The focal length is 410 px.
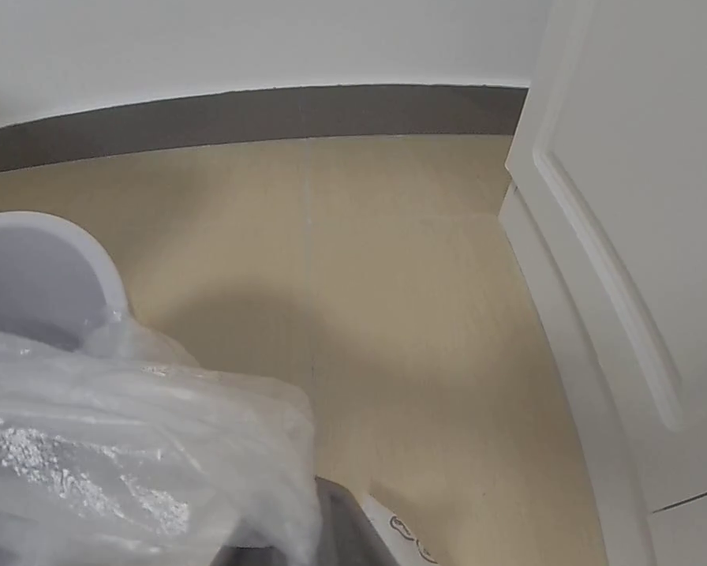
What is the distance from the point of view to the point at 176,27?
0.481 meters

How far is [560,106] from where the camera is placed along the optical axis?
14.04 inches

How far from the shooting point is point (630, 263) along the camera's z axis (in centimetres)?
28.6

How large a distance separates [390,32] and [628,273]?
45.5cm

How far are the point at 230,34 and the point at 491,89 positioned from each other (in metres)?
0.413

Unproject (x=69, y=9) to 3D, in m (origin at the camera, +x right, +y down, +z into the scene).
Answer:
(-0.393, -0.393, 0.420)

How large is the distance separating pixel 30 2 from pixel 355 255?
0.596 m

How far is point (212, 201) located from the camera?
1.820 ft

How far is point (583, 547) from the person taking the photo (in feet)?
1.013

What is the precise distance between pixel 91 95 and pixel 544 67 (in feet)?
2.101

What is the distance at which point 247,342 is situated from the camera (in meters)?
0.420

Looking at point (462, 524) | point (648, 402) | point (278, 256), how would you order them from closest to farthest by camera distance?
point (648, 402)
point (462, 524)
point (278, 256)

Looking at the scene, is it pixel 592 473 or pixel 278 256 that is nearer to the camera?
pixel 592 473

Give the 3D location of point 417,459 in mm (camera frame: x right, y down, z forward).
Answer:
(60, 160, 357)

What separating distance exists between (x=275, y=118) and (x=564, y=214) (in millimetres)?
455

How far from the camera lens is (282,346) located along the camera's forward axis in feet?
1.378

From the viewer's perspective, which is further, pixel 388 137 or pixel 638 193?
pixel 388 137

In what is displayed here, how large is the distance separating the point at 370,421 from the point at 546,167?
0.309 meters

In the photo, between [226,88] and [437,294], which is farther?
[226,88]

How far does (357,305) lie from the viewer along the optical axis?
18.01 inches

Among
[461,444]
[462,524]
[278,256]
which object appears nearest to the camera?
[462,524]

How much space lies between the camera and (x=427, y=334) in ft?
1.440

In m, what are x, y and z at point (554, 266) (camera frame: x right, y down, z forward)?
(0.212, -0.017, 0.414)
